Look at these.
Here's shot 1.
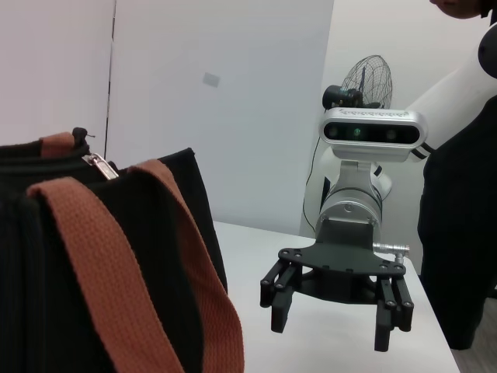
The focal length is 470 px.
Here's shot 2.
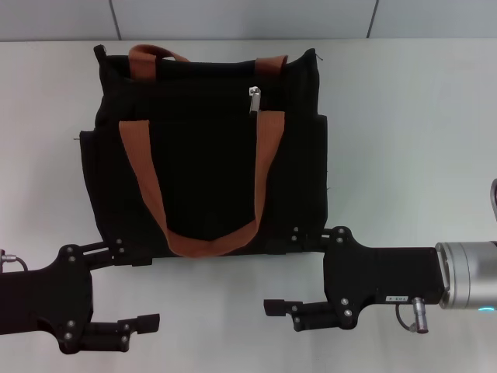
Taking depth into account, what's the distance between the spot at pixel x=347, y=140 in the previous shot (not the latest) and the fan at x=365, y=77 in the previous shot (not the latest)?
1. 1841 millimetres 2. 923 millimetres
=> 1.
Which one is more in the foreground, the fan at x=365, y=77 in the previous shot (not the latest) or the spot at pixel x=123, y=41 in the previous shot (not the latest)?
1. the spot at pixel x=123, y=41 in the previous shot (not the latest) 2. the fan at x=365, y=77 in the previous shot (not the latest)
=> 1.
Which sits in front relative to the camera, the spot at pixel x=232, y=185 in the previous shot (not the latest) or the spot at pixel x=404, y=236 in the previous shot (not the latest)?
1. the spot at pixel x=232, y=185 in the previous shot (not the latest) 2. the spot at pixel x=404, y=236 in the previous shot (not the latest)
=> 1.
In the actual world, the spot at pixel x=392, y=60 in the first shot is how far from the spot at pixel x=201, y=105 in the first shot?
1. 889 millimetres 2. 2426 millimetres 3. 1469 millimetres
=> 3.
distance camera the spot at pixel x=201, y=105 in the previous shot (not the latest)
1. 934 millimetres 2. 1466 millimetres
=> 1.
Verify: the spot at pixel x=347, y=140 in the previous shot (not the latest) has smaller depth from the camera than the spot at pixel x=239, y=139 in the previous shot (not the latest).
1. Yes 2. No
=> 1.
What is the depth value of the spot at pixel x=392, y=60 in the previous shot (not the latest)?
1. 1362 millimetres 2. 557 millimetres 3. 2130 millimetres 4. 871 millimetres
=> 3.
